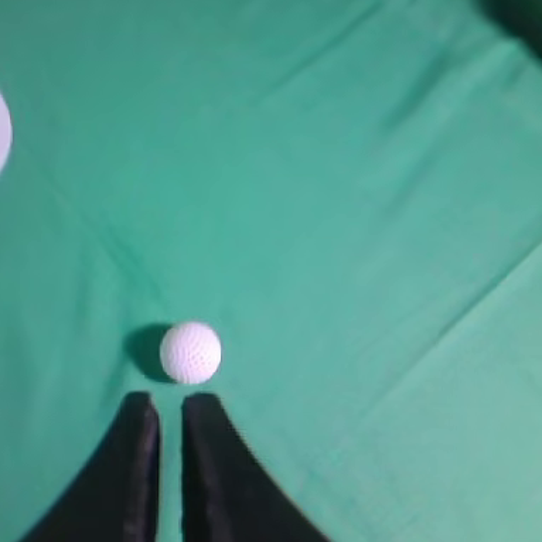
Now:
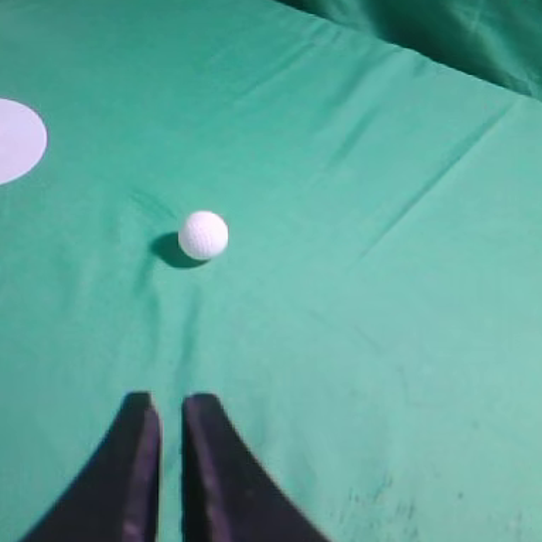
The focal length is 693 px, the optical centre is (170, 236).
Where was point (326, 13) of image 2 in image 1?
out of view
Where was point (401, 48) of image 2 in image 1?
[496, 37]
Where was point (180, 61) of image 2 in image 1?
[199, 11]
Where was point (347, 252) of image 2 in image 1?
[366, 385]
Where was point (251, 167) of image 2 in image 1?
[267, 223]
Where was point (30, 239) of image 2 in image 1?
out of view
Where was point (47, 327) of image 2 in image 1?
out of view
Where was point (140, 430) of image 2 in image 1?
on the gripper
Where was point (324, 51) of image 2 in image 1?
[395, 22]
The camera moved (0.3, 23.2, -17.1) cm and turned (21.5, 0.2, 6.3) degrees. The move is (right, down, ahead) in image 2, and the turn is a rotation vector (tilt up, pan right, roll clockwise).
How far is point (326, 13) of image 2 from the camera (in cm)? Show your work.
Match in image 1: out of view, so can't triangulate
Depth by eye ≈ 82.9 cm
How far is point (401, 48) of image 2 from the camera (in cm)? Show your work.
Match in image 1: (496, 37)
Lens distortion: small
With the camera's turn undone = (496, 37) rotated by (-21.5, -0.2, -6.3) degrees = (470, 269)
Disparity in y = 269 - 48 = 221 px
Pixels from centre = 269 - 236 = 33 px
Depth = (focal length * move down - pixels from centre * move ahead) / disparity = (693 * 23.2 - 33 * (-17.1)) / 221 = (16077.6 - (-564.3)) / 221 = 16641.9 / 221 = 75.3 cm
